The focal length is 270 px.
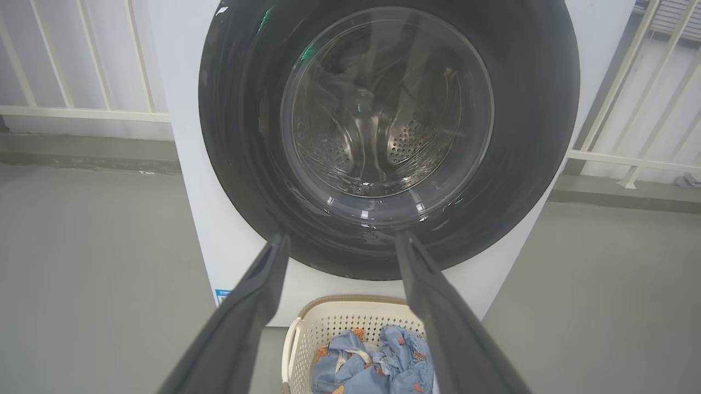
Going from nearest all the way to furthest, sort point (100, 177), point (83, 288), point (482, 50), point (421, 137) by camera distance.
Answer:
point (482, 50), point (421, 137), point (83, 288), point (100, 177)

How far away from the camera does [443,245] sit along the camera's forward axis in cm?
43.2

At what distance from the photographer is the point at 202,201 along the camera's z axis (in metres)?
0.425

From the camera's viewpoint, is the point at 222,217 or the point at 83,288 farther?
the point at 83,288

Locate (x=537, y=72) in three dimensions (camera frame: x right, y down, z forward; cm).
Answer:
(21.8, -13.6, 30.6)

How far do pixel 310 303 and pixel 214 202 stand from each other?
0.251 m

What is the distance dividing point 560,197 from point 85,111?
7.004ft

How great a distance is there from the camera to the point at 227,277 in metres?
0.506

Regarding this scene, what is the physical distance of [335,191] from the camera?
45.7 centimetres

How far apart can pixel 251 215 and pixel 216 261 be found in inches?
6.18

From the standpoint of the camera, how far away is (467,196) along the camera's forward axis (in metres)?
0.412

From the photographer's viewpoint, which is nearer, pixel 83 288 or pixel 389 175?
pixel 389 175

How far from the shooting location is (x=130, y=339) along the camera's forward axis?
54.1 centimetres

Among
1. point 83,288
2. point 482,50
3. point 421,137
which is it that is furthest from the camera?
point 83,288

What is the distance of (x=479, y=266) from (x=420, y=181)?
0.213 m

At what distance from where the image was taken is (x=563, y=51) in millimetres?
287

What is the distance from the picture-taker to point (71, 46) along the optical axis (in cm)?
93.0

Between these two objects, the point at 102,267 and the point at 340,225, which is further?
the point at 102,267

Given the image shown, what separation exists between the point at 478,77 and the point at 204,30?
1.114ft

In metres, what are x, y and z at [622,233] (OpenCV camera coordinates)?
(1.126, 0.181, 1.065)

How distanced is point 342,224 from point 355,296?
0.599ft

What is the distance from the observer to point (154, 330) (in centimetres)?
56.4

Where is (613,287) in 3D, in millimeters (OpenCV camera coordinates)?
(809, 300, 792)
